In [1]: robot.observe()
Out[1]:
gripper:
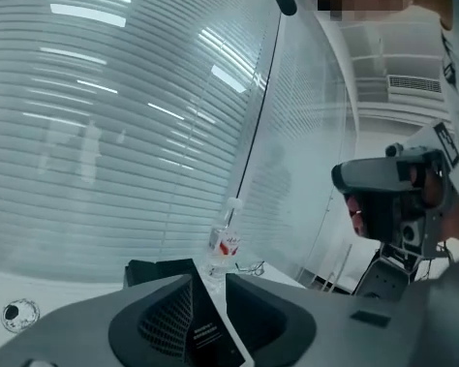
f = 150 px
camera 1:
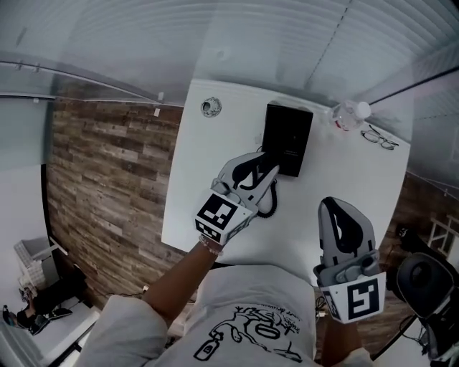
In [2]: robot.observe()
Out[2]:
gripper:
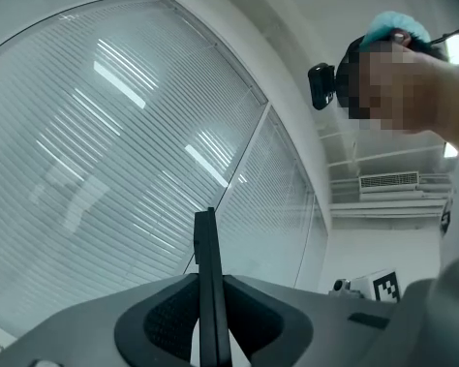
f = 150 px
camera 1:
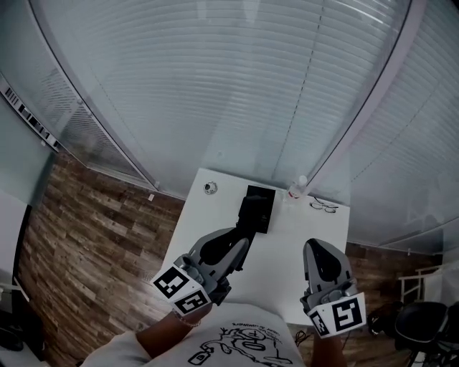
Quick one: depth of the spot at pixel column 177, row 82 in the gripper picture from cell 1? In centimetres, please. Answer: Looks like 27.0 cm.
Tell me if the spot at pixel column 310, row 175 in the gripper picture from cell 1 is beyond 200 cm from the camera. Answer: no
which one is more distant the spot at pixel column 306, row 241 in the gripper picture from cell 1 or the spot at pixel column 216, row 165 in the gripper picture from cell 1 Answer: The spot at pixel column 306, row 241 in the gripper picture from cell 1, I'd say.
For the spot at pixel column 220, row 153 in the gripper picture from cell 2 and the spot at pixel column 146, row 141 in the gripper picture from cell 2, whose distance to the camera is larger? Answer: The farther one is the spot at pixel column 220, row 153 in the gripper picture from cell 2.
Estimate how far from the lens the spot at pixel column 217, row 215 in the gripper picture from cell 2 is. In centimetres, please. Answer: I'd say 52.6 cm.
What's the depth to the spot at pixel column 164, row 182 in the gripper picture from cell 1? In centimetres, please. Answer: 28.6 cm, roughly.
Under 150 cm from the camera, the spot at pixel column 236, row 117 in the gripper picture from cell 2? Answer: yes
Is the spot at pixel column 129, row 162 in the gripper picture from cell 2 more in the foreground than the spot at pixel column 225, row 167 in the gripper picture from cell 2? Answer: yes
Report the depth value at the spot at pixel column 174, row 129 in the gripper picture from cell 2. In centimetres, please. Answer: Approximately 49.8 cm.
